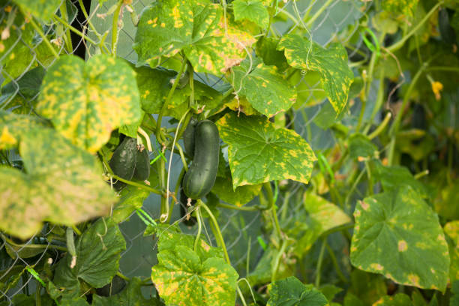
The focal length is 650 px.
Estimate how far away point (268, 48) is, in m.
0.91
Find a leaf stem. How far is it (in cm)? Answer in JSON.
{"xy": [169, 98], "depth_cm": 81.0}
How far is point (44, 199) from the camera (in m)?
0.66
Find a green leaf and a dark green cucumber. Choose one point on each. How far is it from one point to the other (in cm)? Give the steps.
Green leaf: pixel (400, 239), depth ≈ 101.2 cm
Dark green cucumber: pixel (202, 161), depth ≈ 83.5 cm
Gap in the image plane ≈ 32.7 cm
Depth gap = 101.2 - 83.5 = 17.7 cm
Total distance = √(gap in the image plane² + depth gap²) = √(32.7² + 17.7²) = 37.2 cm
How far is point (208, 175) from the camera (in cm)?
83.5
